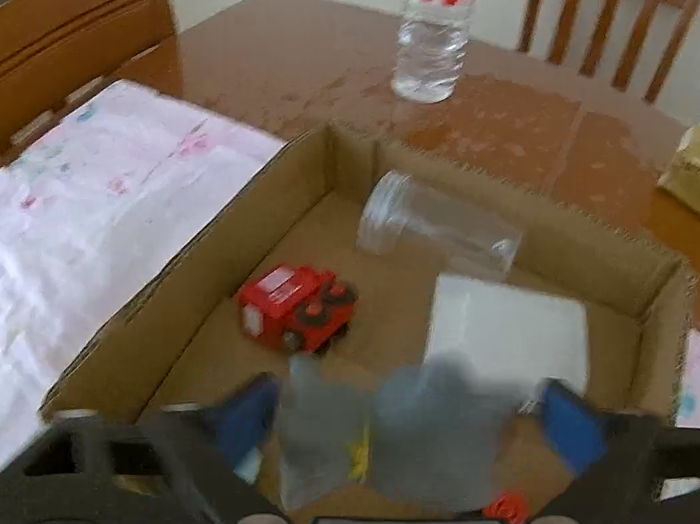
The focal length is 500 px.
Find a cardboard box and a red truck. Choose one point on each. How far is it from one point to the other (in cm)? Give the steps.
Cardboard box: at (177, 345), depth ≈ 25.2 cm
Red truck: at (295, 309), depth ≈ 25.1 cm
Gap across the image ≈ 7.3 cm
Depth gap = 25.2 - 25.1 = 0.1 cm
Total distance = sqrt(gap across the image^2 + depth gap^2) = sqrt(7.3^2 + 0.1^2) = 7.3 cm
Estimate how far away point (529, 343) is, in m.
0.241
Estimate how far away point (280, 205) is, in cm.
30.4
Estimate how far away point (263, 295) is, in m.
0.252
